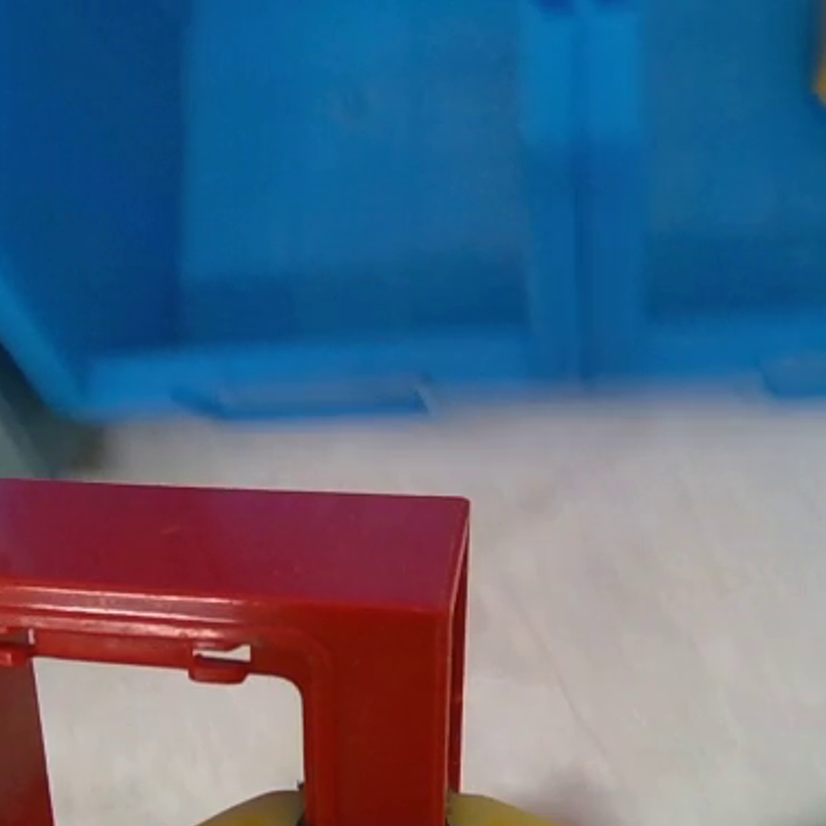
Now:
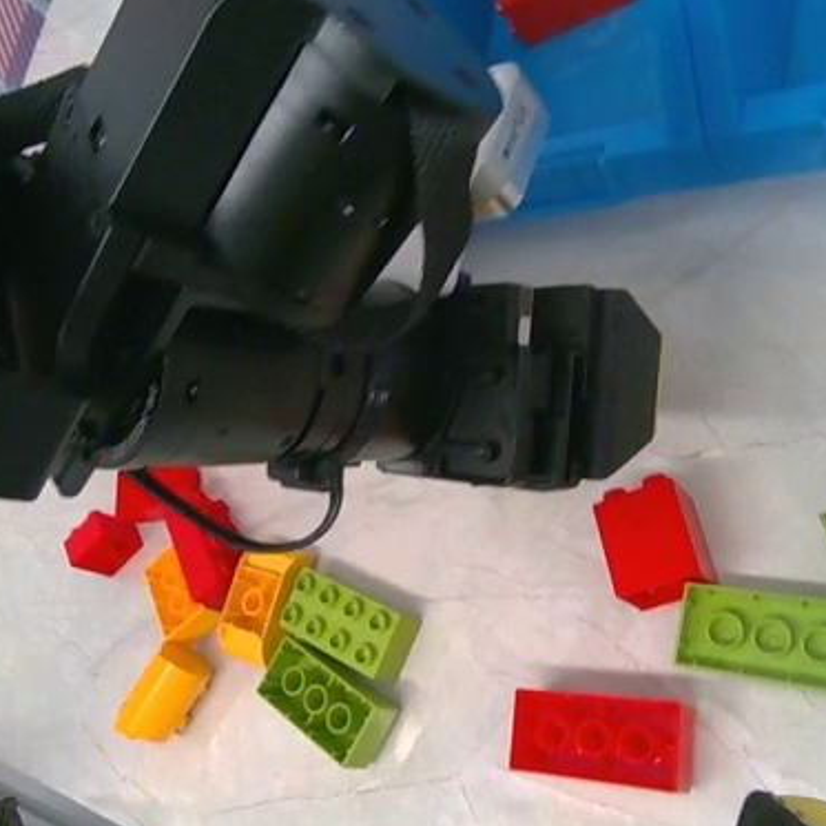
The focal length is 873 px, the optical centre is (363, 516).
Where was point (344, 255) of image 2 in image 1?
out of view
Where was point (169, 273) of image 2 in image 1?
out of view
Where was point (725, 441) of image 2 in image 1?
[612, 752]
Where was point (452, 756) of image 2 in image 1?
out of view
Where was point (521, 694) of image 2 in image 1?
out of view
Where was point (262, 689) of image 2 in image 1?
out of view
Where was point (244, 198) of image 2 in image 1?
out of view
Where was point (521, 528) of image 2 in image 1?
out of view
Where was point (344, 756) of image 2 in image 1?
out of view
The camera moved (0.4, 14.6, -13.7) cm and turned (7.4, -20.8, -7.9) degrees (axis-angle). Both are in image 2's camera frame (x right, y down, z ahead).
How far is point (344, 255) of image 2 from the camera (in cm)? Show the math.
In image 1: out of view, so can't triangulate
Estimated depth ≈ 17.6 cm
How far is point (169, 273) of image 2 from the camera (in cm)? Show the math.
In image 1: out of view, so can't triangulate
Estimated depth ≈ 17.5 cm
